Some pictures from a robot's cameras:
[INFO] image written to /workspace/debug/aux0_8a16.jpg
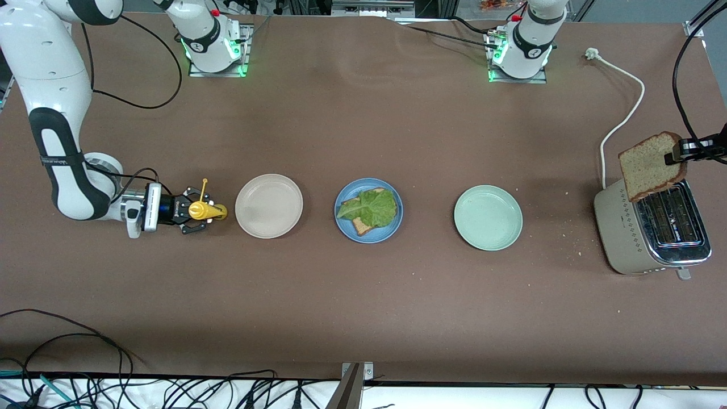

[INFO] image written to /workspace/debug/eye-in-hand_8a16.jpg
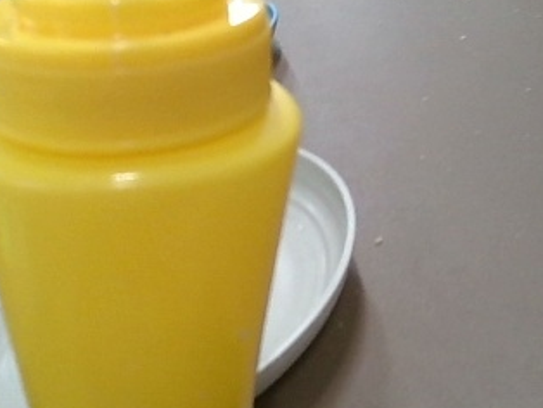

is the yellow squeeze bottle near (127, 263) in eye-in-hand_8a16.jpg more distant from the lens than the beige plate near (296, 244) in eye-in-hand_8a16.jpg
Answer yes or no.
No.
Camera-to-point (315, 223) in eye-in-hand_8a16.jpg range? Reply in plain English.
Maybe 292 mm.
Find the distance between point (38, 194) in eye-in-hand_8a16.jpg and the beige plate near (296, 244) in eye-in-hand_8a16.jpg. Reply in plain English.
About 216 mm, straight-line.
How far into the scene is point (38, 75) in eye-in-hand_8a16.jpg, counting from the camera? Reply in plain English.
About 75 mm.
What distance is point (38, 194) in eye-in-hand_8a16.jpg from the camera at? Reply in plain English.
Its depth is about 78 mm.
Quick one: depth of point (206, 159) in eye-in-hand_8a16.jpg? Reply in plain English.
Its depth is about 81 mm.
